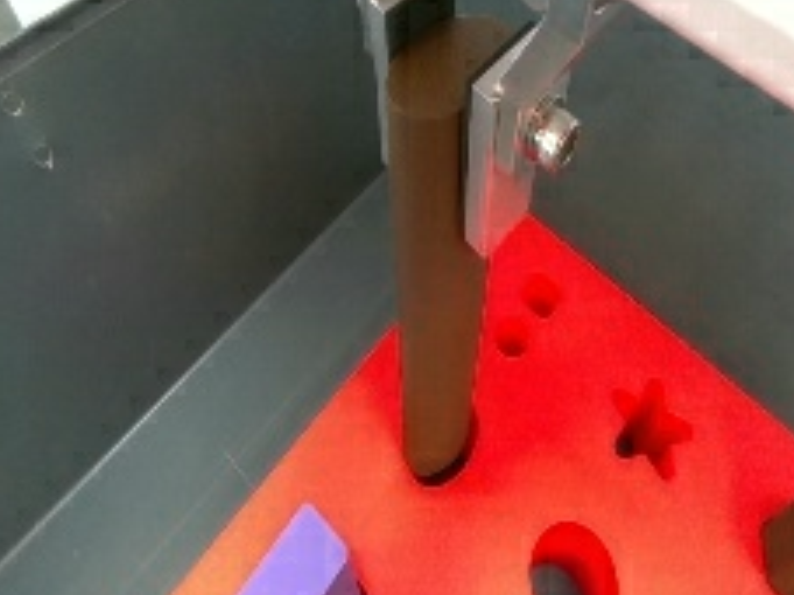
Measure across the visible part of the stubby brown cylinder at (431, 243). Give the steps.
Physical size ≈ 14.5 cm
Endpoints: (412, 469), (450, 23)
Size in pixels = √((450 − 412)² + (469 − 23)²) = 448 px
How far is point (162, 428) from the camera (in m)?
0.299
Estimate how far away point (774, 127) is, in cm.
26.8
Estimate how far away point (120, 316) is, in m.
0.279
